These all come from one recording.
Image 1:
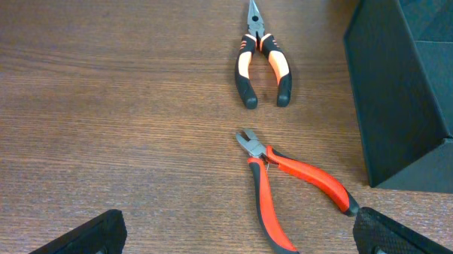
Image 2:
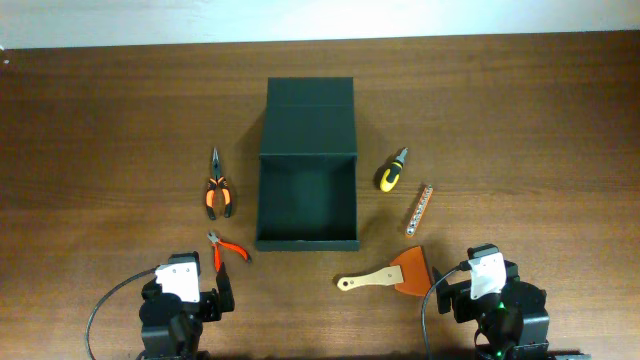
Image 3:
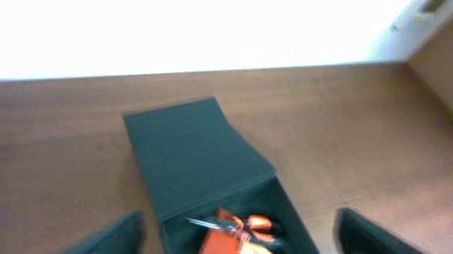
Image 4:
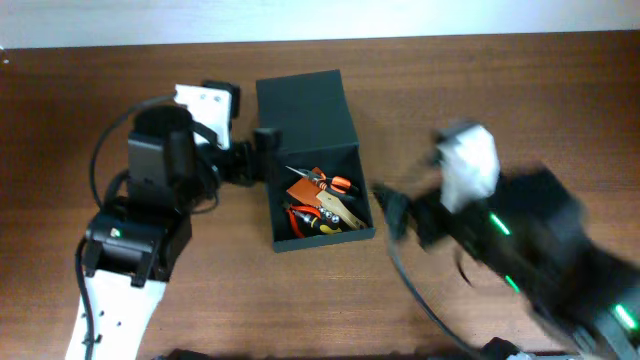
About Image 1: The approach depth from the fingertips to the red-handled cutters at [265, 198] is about 7.1 cm.
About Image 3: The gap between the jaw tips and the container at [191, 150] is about 37.4 cm.
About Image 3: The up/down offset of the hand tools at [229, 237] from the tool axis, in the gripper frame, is 24.3 cm down.
